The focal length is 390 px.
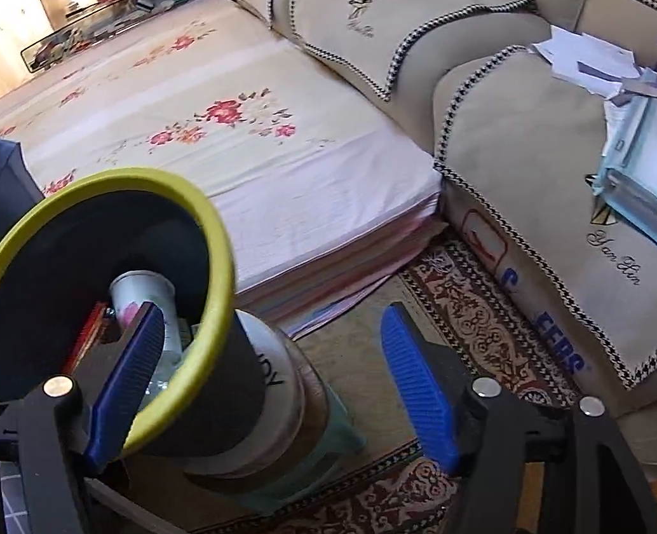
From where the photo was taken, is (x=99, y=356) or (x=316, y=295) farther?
(x=316, y=295)

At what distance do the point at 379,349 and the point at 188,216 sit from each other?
2.216 ft

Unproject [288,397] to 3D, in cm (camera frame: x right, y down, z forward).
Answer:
(-4.3, 15.2, 43.5)

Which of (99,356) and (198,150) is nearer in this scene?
(99,356)

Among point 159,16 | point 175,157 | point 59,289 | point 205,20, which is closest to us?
point 59,289

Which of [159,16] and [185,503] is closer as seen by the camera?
[185,503]

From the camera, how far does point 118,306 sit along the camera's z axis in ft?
1.098

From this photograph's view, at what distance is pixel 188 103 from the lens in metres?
1.153

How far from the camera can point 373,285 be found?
939 mm

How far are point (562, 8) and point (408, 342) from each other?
3.847 feet

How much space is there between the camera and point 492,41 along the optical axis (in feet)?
2.358

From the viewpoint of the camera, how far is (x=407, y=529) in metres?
0.650

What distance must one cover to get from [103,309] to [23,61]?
2.623m

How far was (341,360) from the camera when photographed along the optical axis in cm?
86.1

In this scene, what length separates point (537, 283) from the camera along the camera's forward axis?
710mm

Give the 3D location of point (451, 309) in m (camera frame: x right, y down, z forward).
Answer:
(0.295, 0.107, 0.903)

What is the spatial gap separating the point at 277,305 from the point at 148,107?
87.6 cm

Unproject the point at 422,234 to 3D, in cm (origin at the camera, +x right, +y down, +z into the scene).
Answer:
(22.7, -7.3, 92.6)

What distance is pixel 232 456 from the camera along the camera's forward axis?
0.393 m

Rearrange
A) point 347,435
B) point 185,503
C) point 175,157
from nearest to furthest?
point 347,435
point 185,503
point 175,157

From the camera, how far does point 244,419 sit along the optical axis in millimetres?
367

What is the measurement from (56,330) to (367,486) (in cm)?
65.4

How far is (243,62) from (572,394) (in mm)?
1456
